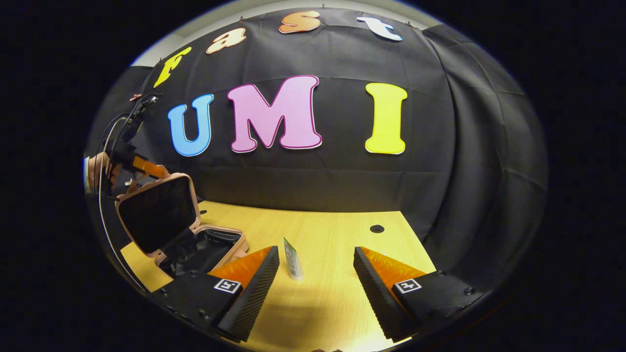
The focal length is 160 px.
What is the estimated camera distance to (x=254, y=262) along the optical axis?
0.107 m

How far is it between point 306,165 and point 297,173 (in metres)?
0.056

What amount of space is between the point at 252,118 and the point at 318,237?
0.551m

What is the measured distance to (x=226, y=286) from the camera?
0.060 m

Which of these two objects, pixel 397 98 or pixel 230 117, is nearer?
pixel 397 98

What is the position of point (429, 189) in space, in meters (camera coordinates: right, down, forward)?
(0.517, 0.045, 0.566)

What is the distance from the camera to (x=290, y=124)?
51.9 centimetres

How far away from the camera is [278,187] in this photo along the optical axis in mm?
644

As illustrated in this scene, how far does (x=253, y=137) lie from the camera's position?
0.549 m

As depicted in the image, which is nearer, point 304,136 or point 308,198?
point 304,136

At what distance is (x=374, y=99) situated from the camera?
46.3 centimetres

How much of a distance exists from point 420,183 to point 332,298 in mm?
594

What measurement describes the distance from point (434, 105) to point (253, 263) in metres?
0.782

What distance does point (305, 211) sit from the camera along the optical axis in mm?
705

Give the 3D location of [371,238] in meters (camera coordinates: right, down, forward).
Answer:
(0.199, 0.228, 0.483)

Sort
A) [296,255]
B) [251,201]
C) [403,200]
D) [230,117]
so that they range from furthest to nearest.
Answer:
[251,201]
[403,200]
[230,117]
[296,255]

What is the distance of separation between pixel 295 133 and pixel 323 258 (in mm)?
478

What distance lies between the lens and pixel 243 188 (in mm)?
669

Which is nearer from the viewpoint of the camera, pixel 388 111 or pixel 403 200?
pixel 388 111

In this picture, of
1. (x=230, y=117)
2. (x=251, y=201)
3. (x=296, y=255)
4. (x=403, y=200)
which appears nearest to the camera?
(x=296, y=255)

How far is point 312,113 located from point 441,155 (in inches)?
22.56

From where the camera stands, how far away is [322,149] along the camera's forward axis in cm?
55.2

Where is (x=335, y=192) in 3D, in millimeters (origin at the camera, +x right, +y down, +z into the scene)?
(89, 56, 627)
